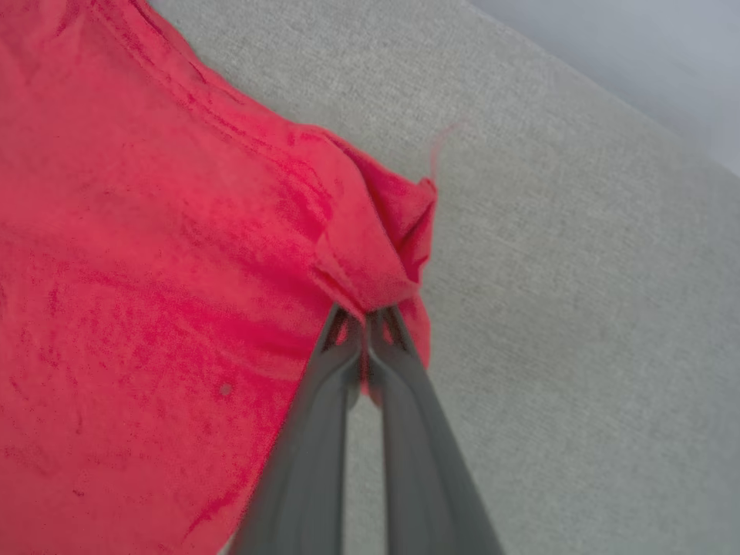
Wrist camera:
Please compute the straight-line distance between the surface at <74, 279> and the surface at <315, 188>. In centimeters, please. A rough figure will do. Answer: 12 centimeters.
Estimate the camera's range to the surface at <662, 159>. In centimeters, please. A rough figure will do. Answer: 23 centimeters.
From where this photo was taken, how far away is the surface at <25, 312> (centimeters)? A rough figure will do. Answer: 17 centimeters.
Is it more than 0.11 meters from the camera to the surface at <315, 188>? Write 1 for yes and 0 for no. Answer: 1
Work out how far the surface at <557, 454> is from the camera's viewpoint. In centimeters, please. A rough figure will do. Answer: 21 centimeters.
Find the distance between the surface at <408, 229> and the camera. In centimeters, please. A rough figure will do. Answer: 20 centimeters.
